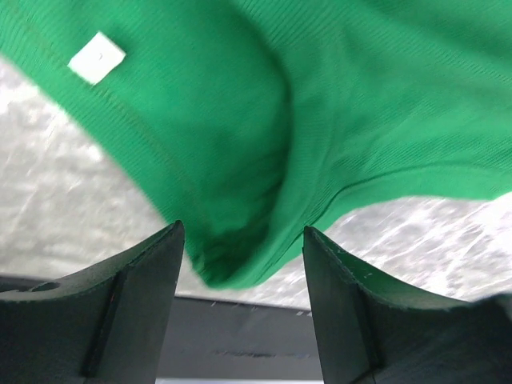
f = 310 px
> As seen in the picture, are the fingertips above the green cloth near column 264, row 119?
No.
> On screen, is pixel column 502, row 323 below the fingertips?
Yes.
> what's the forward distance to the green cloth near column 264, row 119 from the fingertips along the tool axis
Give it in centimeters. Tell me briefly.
Something like 4 cm.
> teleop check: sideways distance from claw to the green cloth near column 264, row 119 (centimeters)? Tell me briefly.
Something like 1 cm to the right.
